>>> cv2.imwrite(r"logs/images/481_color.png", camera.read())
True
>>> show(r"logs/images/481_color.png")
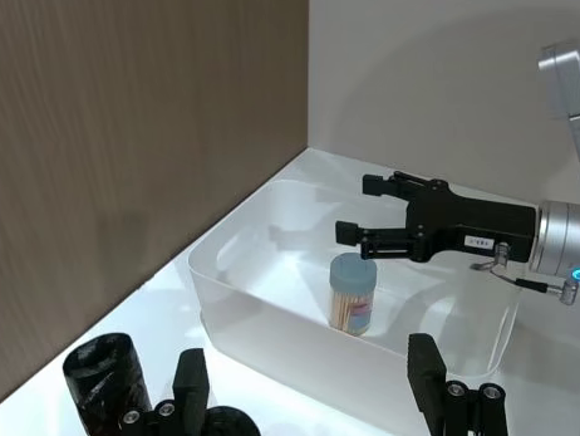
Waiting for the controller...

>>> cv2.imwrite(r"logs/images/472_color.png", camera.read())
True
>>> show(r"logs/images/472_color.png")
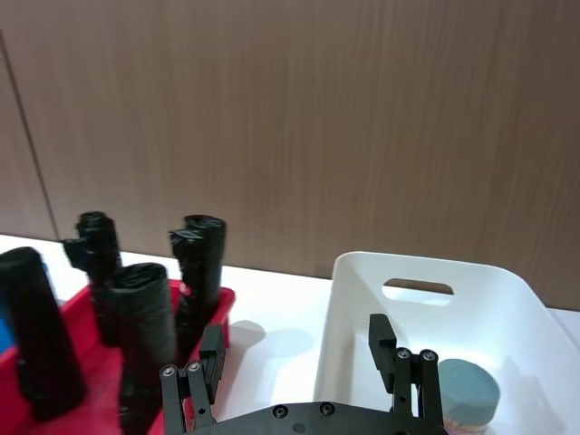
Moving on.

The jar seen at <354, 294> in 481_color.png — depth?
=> Its depth is about 51.2 cm.
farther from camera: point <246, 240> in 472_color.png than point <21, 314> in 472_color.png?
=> Yes.
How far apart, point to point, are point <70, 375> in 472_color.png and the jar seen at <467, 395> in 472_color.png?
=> The distance is about 34.9 cm.
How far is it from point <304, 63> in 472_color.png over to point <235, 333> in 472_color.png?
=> The distance is about 35.5 cm.
